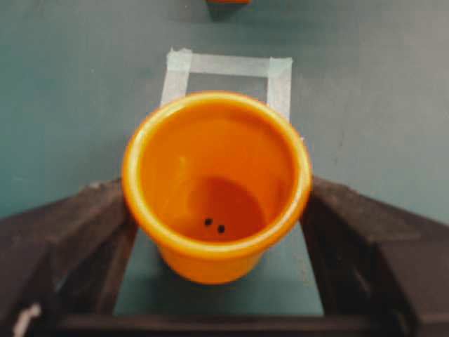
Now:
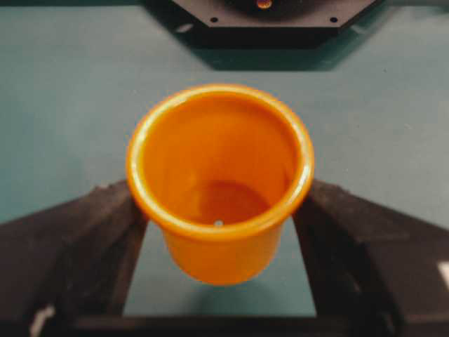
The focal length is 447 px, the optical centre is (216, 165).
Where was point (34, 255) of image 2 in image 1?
on the gripper
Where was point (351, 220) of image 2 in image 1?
on the gripper
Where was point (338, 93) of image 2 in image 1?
out of view
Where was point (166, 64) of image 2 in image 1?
out of view
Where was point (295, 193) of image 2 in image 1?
moved
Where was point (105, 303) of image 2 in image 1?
on the gripper
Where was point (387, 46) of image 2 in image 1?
out of view
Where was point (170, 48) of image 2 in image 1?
out of view
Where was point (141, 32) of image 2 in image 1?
out of view
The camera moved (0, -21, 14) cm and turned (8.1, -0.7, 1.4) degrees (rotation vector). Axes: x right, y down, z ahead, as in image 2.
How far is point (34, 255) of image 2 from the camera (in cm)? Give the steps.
In image 1: it moves with the camera, so can't triangulate
Depth ≈ 9.2 cm
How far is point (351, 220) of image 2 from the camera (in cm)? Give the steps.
In image 1: it moves with the camera, so can't triangulate
Depth ≈ 10.9 cm
